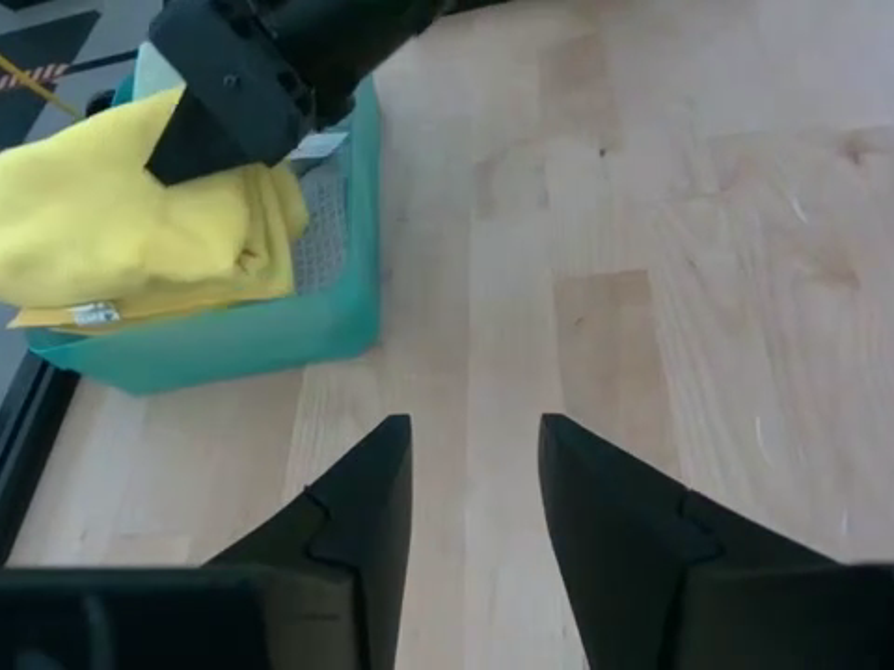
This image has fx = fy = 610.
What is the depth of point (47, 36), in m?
2.73
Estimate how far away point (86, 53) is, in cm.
252.6
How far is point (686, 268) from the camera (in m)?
0.31
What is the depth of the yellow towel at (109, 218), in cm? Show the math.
Real size: about 8.4 cm
Endpoints: (92, 118), (123, 296)
Apparent size = sqrt((123 - 92)^2 + (296 - 118)^2) = 181 px
Distance = focal length * real size / apparent size = 610 * 8.4 / 181 = 28.3 cm
